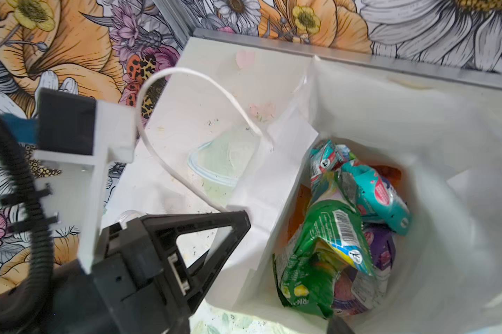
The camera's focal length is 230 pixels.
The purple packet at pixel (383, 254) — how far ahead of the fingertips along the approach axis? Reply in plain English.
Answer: 14.3 cm from the fingertips.
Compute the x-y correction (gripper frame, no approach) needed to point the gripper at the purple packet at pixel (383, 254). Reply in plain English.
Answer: Aligning the claw with the purple packet at pixel (383, 254) in the tool frame takes 14.2 cm to the right and 8.3 cm down.
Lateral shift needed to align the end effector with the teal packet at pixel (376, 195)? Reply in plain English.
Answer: For the teal packet at pixel (376, 195): 12.0 cm to the right.
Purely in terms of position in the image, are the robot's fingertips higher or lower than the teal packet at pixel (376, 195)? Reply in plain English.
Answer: The robot's fingertips are lower in the image.
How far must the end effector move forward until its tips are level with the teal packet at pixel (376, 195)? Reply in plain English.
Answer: About 14.7 cm, forward only.
